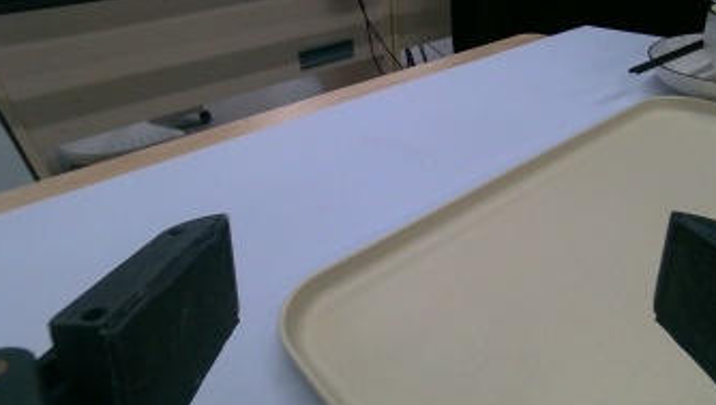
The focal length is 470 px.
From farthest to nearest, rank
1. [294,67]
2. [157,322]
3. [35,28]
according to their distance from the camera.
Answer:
1. [294,67]
2. [35,28]
3. [157,322]

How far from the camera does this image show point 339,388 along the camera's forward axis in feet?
0.616

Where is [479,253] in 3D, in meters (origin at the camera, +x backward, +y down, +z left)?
(-0.246, 0.028, -0.066)

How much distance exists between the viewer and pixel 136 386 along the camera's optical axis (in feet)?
0.208

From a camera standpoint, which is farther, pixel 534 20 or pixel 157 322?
pixel 534 20

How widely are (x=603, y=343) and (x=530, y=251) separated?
0.215ft

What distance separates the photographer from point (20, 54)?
1.148m

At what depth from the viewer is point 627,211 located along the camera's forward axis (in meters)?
0.262

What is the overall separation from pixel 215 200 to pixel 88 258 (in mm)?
83

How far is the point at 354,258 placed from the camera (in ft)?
0.793

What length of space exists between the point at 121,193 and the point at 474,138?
273 mm

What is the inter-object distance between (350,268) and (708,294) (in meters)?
0.176

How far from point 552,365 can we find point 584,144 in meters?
0.203

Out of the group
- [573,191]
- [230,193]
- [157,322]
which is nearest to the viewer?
[157,322]

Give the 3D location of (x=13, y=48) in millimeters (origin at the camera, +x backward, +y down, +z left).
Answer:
(-1138, -357, 791)

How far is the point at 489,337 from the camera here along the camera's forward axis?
19.9 centimetres

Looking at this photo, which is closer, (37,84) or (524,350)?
(524,350)

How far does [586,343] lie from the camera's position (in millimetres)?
189

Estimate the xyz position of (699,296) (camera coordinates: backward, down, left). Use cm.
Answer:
(-8.1, 1.8, -6.4)

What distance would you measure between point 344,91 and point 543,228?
34.4 centimetres

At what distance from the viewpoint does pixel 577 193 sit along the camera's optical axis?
0.282 m

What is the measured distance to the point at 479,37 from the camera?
1.496 meters
